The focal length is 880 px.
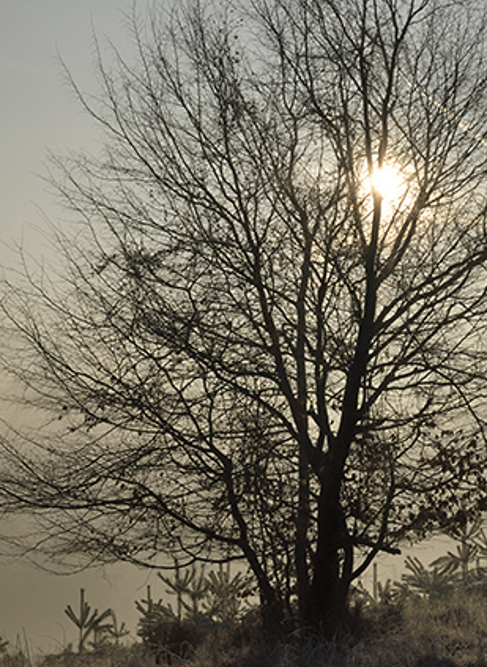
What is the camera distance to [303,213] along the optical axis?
28.1 feet

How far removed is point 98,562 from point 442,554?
13693 mm

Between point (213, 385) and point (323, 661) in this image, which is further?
point (213, 385)

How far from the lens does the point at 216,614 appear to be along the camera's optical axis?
15.3 metres

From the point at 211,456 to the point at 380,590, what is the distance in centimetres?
1004

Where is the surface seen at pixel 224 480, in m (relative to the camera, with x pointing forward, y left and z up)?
(8.41, 0.17, -1.35)

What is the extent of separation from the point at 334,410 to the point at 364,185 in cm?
228

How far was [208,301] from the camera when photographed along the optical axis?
8.39 metres

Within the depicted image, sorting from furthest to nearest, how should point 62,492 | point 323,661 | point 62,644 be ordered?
point 62,644 → point 62,492 → point 323,661

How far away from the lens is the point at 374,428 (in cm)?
831

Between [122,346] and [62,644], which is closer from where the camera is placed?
[122,346]

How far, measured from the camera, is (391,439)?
8.46 m

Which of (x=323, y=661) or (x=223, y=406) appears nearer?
(x=323, y=661)

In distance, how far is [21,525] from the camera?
10.0 metres

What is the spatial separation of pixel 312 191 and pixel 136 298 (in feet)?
6.83

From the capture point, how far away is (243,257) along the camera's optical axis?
8.63 meters

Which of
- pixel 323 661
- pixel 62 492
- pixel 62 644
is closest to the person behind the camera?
pixel 323 661

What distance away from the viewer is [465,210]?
862 cm

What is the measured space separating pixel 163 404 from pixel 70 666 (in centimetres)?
233

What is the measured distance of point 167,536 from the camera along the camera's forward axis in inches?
339

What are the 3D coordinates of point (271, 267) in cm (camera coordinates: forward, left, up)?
(871, -28, 66)

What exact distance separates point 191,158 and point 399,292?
8.09ft

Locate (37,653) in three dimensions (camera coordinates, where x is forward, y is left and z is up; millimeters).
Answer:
(8915, 1985, -3062)
